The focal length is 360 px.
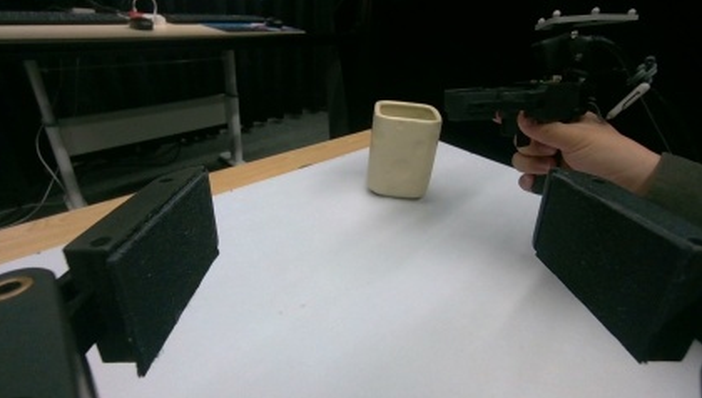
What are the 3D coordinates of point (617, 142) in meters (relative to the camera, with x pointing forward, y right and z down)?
(0.315, 0.232, -0.049)

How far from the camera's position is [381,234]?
16.04 inches

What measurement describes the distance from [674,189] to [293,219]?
0.351 m

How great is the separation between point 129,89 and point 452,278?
2027mm

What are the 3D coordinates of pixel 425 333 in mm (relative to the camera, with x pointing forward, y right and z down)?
(291, 60, 108)

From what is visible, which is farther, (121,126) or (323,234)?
(121,126)

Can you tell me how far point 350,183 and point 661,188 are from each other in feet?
1.089

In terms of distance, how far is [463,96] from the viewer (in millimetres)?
320

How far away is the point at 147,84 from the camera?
6.206 feet

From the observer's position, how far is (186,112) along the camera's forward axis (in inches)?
67.19

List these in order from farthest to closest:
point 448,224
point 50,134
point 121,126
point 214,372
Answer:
point 121,126 > point 50,134 > point 448,224 > point 214,372

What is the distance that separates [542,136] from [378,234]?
0.624 feet

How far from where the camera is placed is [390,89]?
132.4cm

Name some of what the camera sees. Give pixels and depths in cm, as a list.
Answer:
- cup (403, 149): 43.9 cm

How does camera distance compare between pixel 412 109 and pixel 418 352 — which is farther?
pixel 412 109

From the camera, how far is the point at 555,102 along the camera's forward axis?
1.023 feet

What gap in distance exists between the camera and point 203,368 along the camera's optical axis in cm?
25.0

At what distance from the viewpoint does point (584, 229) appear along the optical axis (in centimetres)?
8.9
